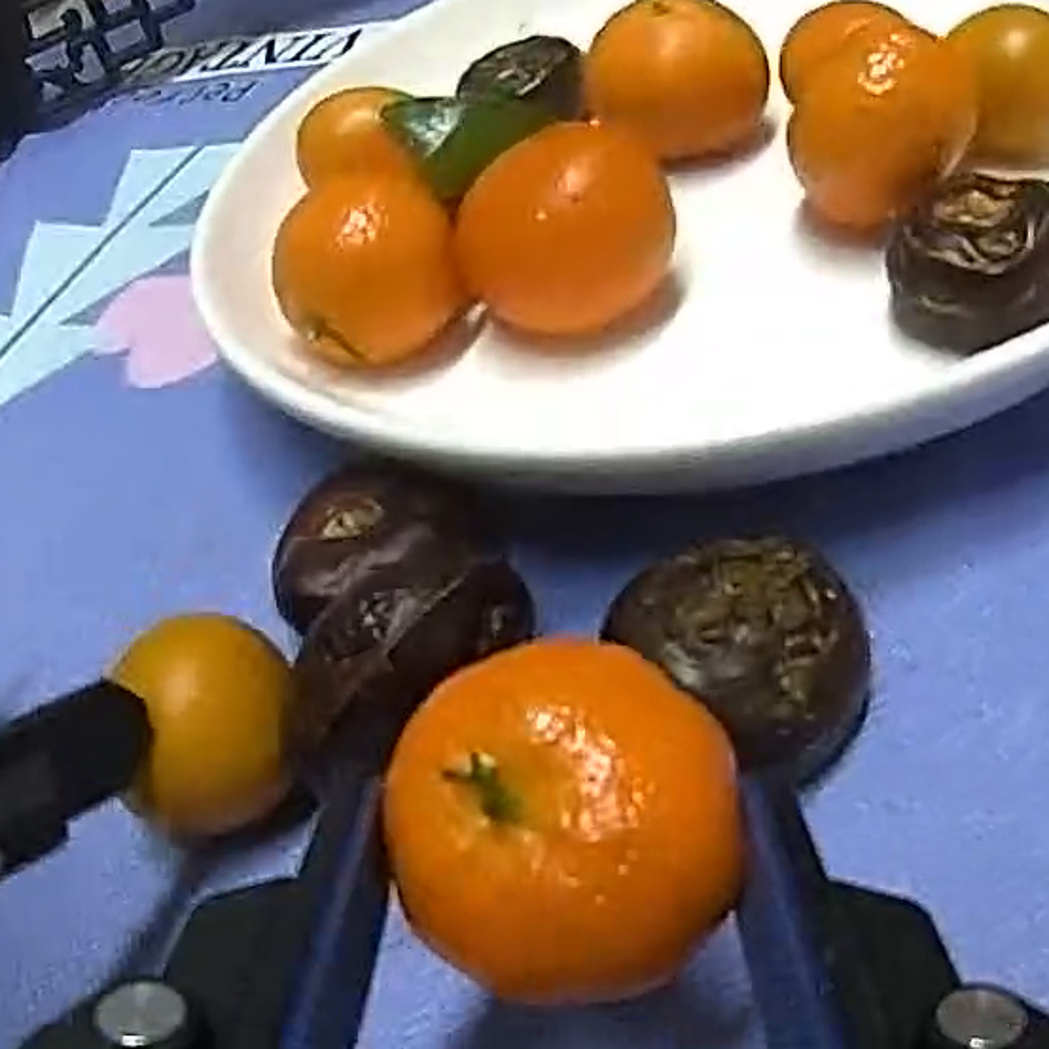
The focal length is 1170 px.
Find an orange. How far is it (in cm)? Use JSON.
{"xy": [559, 788], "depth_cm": 10.8}
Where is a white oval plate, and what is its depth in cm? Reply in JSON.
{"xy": [781, 370], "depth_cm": 22.4}
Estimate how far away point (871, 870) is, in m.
0.16
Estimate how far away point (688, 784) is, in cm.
11.1
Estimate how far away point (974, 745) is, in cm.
16.4
